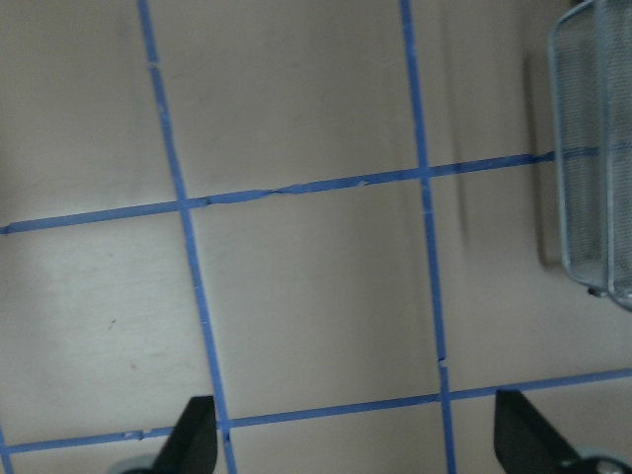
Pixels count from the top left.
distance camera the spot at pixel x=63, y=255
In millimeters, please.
The spot at pixel x=63, y=255 sits about 456 millimeters away.
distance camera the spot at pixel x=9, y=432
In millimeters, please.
The spot at pixel x=9, y=432 sits about 490 millimeters away.
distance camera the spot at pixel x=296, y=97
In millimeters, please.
The spot at pixel x=296, y=97 sits about 432 millimeters away.
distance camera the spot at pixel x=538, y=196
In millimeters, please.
The spot at pixel x=538, y=196 sits about 450 millimeters away.
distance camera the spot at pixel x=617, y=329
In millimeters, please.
The spot at pixel x=617, y=329 sits about 475 millimeters away.
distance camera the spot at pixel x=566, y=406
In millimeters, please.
The spot at pixel x=566, y=406 sits about 491 millimeters away.
